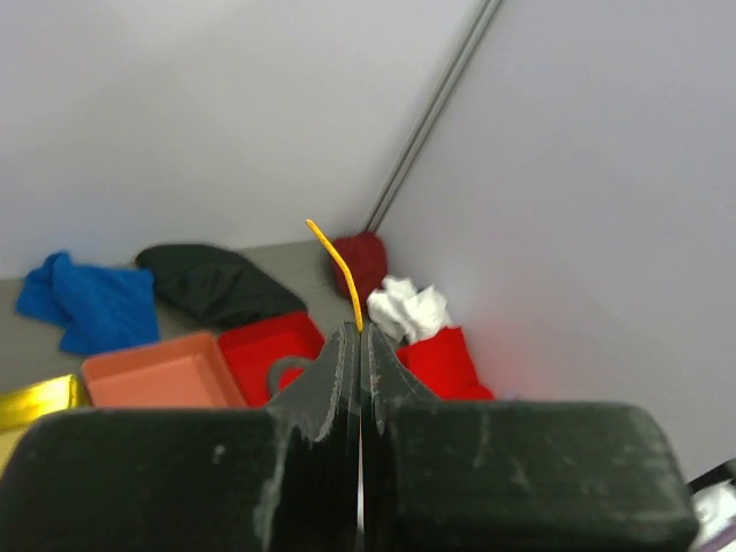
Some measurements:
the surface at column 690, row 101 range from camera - 25.0 inches
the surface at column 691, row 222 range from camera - 25.9 inches
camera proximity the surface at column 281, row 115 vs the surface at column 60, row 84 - the surface at column 60, row 84
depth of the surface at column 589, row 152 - 29.5 inches
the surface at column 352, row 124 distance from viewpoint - 34.7 inches
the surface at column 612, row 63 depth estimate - 27.7 inches
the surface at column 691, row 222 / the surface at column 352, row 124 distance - 23.5 inches
